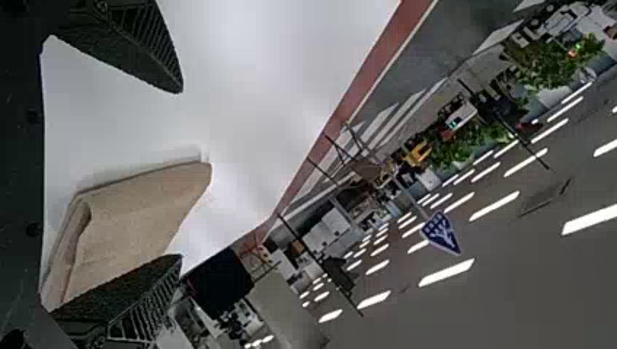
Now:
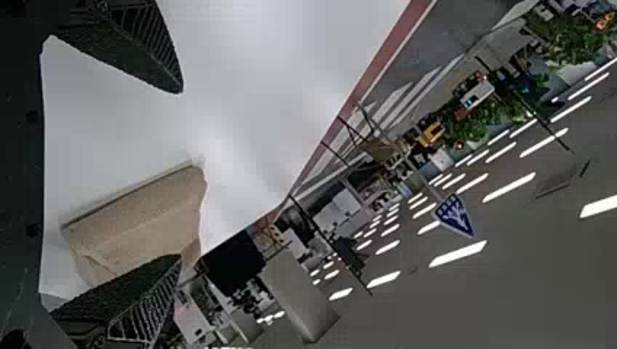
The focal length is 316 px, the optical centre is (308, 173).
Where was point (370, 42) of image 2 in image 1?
[350, 64]
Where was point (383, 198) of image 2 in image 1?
[372, 218]
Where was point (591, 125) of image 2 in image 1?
[569, 146]
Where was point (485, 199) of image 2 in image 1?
[471, 218]
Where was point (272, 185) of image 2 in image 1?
[261, 201]
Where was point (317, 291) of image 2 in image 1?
[307, 313]
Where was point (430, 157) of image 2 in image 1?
[417, 177]
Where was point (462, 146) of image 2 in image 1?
[448, 165]
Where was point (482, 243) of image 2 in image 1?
[470, 261]
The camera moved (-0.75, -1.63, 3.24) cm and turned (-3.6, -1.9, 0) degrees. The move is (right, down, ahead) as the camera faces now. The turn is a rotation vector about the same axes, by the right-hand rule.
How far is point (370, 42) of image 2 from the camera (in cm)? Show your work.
In image 1: (350, 64)
Lens distortion: small
Without the rotation = (350, 64) rotated by (3.6, 1.9, 0) degrees = (362, 41)
Shift in x = 362 - 370 = -8 px, too small to triangulate
Estimated depth ≈ 49.3 cm
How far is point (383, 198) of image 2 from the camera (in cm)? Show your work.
In image 1: (372, 218)
Lens distortion: small
Without the rotation = (372, 218) rotated by (3.6, 1.9, 0) degrees = (383, 198)
Shift in x = 383 - 383 = 0 px, too small to triangulate
Estimated depth ≈ 939.7 cm
